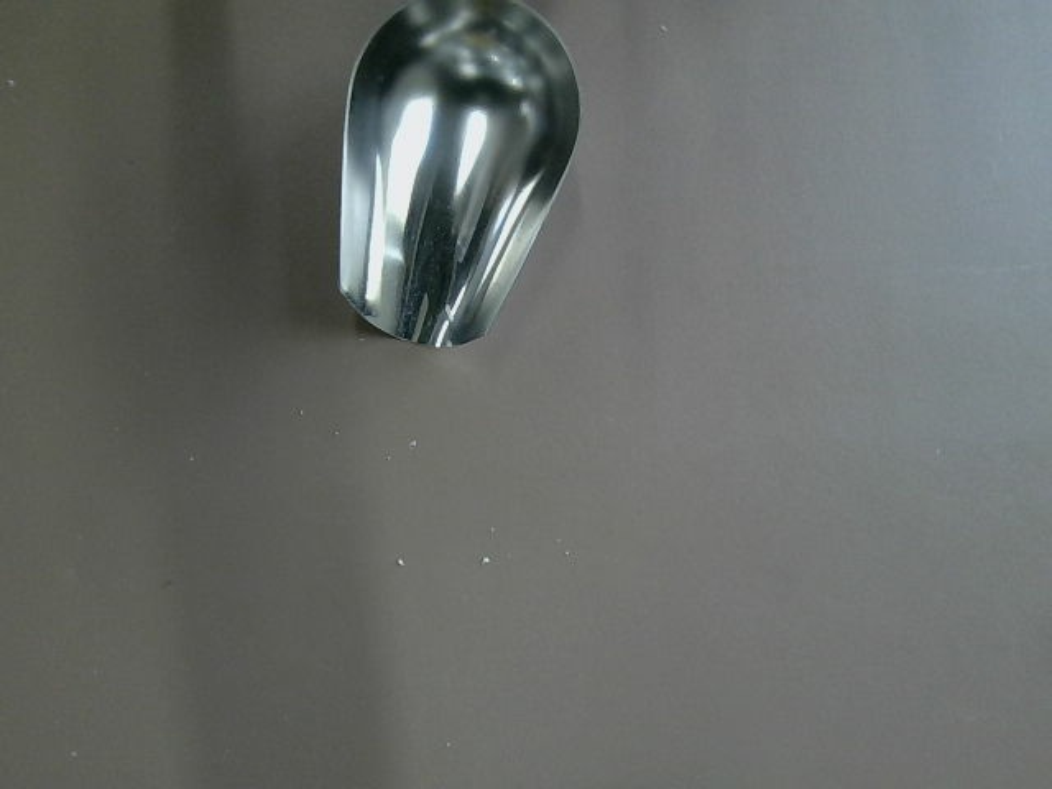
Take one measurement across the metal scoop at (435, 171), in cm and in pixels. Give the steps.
Physical size ≈ 9.2 cm
Opposite edges: (345, 167), (563, 177)
Apparent size = √((563 − 345)² + (177 − 167)²) = 218 px
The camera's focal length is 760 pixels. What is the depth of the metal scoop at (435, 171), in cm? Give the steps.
Depth = focal length × physical size ÷ apparent size = 760 × 9.2 ÷ 218 = 32.1 cm
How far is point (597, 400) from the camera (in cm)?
35.7
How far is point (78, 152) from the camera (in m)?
0.35
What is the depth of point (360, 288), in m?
0.33
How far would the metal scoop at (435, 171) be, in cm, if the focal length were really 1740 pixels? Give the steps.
Depth = focal length × physical size ÷ apparent size = 1740 × 9.2 ÷ 218 = 73.4 cm
